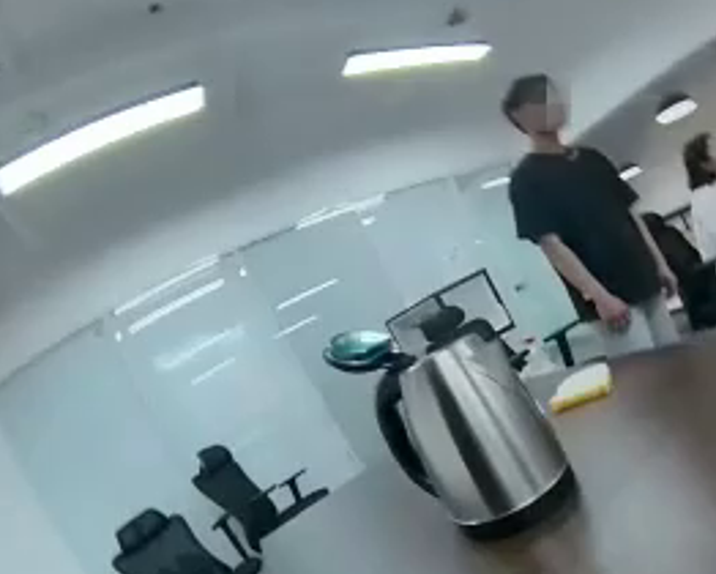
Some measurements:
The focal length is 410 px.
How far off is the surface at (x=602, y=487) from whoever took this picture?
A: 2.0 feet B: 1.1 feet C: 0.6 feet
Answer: B
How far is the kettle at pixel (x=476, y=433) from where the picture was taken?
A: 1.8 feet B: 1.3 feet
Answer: B
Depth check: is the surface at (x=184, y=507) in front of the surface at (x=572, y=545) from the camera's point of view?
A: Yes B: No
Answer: B
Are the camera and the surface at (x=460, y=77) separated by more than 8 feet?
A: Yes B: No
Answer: A
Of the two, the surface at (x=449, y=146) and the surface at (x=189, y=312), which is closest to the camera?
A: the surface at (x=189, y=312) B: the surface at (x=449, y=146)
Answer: A
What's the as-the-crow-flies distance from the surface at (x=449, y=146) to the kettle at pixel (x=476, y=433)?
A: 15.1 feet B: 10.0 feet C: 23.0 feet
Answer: A
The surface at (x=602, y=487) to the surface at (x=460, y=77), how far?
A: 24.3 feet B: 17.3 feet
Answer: B
